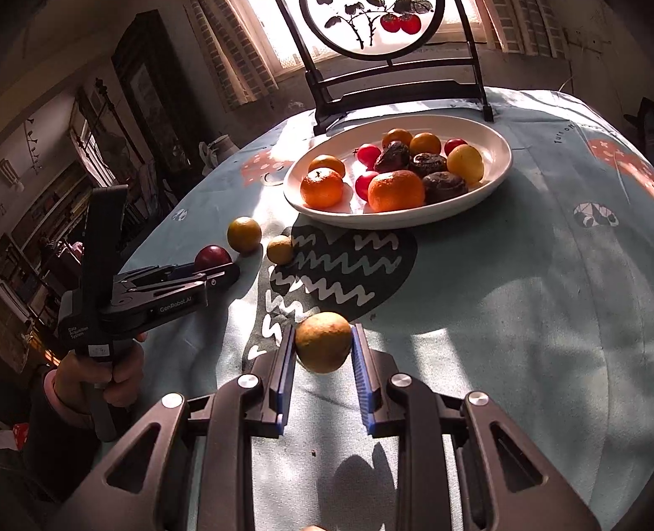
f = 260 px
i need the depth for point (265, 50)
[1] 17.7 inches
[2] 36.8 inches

[2]

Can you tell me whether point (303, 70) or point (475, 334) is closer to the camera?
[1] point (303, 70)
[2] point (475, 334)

[2]

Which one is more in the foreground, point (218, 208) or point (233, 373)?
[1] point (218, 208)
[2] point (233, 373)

[2]

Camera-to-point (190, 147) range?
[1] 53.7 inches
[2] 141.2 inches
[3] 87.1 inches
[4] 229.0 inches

[1]

